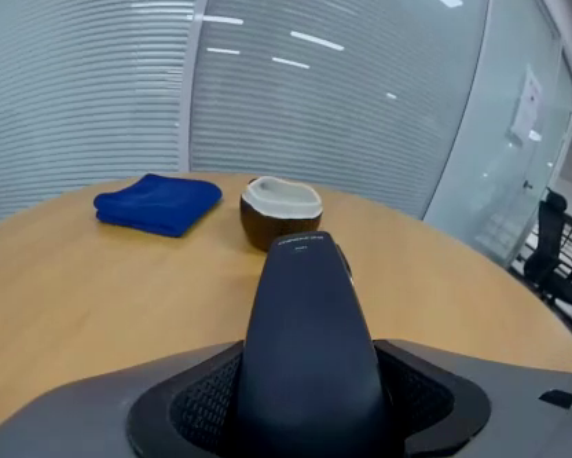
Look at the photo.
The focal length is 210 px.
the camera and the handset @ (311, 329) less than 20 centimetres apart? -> Yes.
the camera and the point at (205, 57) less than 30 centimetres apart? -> No.
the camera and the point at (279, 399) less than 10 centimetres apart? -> Yes.
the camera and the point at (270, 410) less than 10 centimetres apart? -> Yes.
